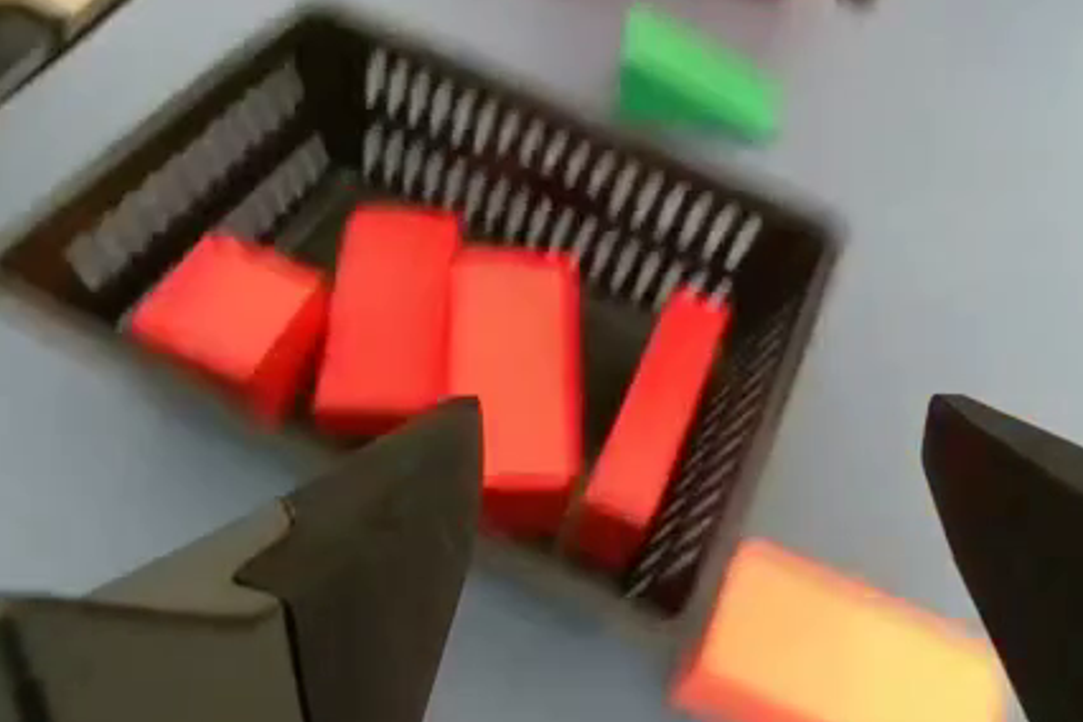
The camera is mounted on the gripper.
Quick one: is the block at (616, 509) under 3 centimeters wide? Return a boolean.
True

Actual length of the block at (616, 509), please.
6.7 centimeters.

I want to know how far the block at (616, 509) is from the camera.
17.1 centimeters.

